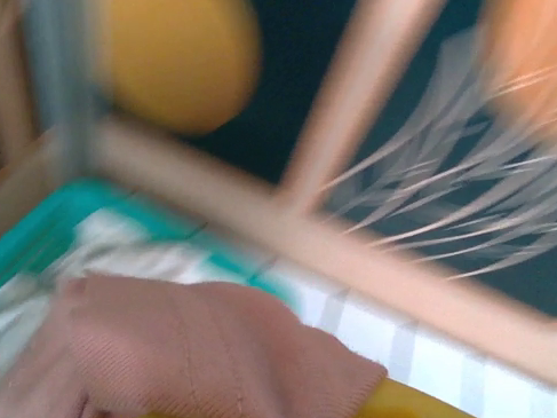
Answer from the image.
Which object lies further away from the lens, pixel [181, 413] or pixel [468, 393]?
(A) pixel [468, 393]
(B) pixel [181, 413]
A
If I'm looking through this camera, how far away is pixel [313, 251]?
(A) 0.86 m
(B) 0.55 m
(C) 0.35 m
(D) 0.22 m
B
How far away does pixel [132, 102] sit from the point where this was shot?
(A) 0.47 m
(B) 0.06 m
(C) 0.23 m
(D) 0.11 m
A
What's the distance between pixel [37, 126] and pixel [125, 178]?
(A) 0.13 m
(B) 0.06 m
A
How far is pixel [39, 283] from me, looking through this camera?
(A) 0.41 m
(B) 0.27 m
A
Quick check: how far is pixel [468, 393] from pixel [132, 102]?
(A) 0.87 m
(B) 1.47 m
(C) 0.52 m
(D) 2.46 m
C
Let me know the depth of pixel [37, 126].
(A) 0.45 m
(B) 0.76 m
A
